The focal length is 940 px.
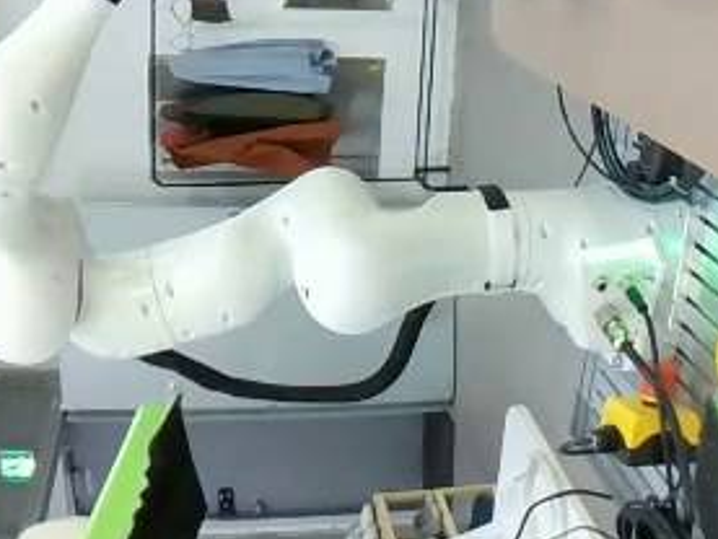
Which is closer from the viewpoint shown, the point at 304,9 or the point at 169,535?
the point at 169,535

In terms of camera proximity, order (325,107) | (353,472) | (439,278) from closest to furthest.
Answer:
(439,278) → (325,107) → (353,472)

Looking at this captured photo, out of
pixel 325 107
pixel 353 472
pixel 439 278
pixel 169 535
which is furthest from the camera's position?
pixel 353 472

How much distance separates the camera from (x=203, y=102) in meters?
4.22

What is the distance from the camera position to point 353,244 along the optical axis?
91.3cm

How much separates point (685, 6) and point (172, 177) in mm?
3921

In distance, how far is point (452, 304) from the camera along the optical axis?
187.65 inches

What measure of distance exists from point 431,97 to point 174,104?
1235 mm

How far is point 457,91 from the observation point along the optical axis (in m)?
4.45

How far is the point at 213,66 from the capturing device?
4213mm

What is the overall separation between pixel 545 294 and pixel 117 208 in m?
3.64

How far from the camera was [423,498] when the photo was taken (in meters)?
3.96

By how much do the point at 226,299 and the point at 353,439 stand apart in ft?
13.76

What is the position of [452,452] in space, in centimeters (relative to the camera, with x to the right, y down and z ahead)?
(49.3, 99.5, 502.5)

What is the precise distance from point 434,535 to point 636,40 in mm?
3179

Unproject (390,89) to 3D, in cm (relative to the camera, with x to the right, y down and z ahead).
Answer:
(14.5, -86.2, 445.9)

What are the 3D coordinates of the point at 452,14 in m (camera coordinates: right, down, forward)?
(0.442, -1.221, 4.378)

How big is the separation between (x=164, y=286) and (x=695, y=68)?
51.3cm

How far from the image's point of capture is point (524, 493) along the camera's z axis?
1.25m

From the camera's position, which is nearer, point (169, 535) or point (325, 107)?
point (169, 535)

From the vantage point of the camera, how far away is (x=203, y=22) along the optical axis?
421.4cm

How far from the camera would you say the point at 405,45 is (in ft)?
14.45
